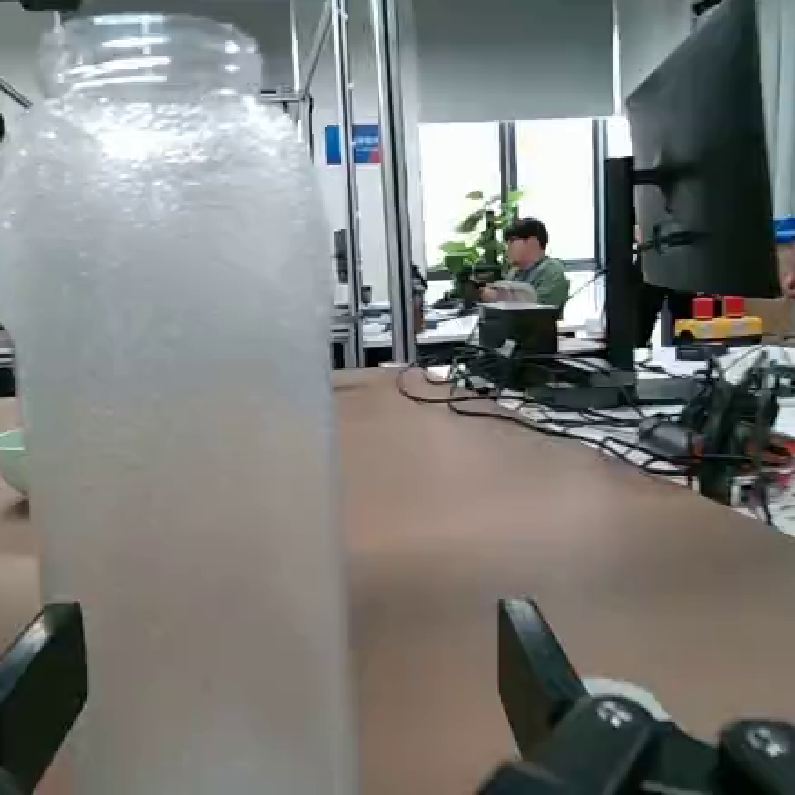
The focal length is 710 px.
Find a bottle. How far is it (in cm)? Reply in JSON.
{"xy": [162, 285], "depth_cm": 15.2}
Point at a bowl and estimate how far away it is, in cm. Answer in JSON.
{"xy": [9, 451], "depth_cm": 58.7}
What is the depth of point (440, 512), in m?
0.543
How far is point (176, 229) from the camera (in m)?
0.152
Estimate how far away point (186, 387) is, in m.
0.155
